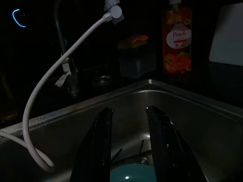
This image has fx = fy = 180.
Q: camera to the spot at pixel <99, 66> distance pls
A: About 63.1 cm
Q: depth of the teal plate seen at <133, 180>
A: About 45.4 cm
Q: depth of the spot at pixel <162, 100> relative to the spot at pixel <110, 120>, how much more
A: About 46.8 cm
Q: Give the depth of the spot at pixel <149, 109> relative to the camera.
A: About 10.2 cm
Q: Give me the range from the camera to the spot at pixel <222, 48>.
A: About 61.1 cm
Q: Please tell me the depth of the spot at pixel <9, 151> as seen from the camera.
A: About 41.8 cm
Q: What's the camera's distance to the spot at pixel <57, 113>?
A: About 49.9 cm
